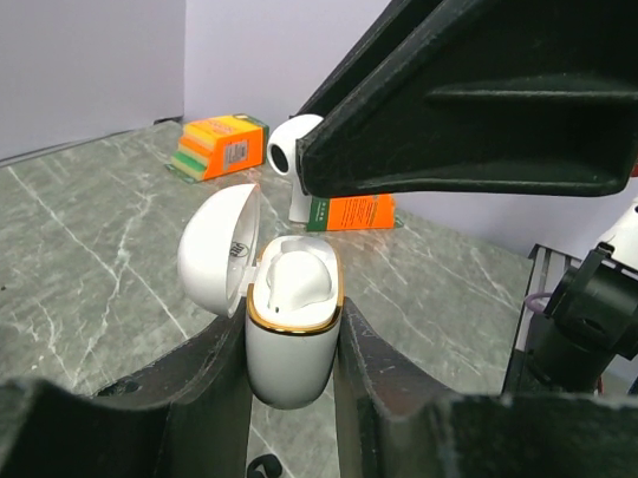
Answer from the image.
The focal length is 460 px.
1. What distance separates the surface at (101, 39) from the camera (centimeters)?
74.0
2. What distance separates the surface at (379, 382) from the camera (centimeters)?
8.1
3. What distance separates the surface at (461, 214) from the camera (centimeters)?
76.6
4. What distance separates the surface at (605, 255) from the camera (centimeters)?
38.8
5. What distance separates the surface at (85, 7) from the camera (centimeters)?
69.7
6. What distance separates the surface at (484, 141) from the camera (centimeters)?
11.4
